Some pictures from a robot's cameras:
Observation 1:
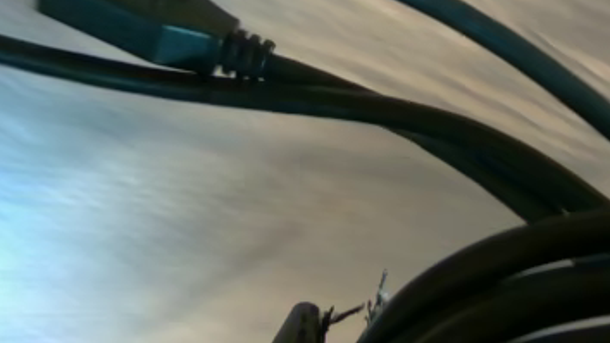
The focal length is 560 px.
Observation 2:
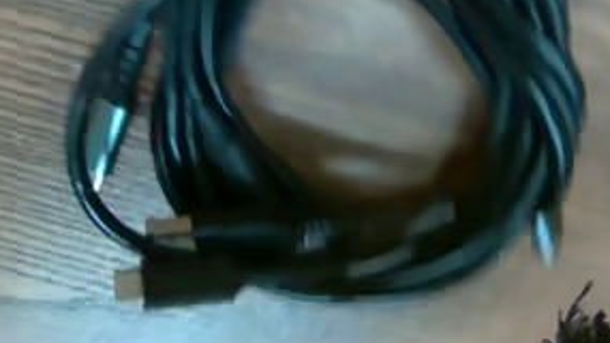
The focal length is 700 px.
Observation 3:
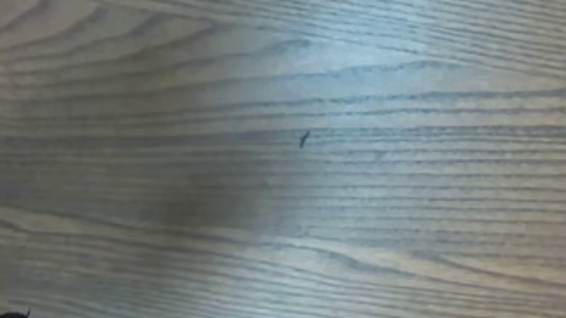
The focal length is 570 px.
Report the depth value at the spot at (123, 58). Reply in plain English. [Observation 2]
Its depth is about 18.9 cm.

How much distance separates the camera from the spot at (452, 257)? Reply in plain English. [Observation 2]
I'd say 20.5 cm.

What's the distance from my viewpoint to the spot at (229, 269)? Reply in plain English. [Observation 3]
It's 34.9 cm away.

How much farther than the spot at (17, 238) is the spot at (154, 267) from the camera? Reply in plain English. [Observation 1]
My estimate is 2.9 cm.

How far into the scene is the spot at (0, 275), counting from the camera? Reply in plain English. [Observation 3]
About 34.1 cm from the camera.

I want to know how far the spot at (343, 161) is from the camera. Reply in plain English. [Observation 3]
I'd say 34.4 cm.

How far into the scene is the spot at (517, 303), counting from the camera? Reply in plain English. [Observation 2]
It's 21.9 cm away.

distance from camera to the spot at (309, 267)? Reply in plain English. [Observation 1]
Estimated at 25.2 cm.

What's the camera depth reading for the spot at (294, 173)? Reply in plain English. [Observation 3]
It's roughly 34.3 cm from the lens.

